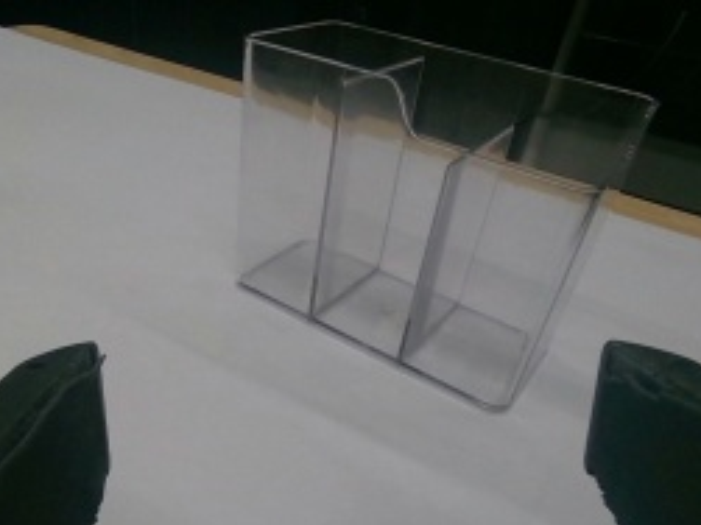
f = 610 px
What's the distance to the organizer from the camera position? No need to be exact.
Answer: 19 cm
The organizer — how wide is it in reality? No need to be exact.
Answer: 13 cm
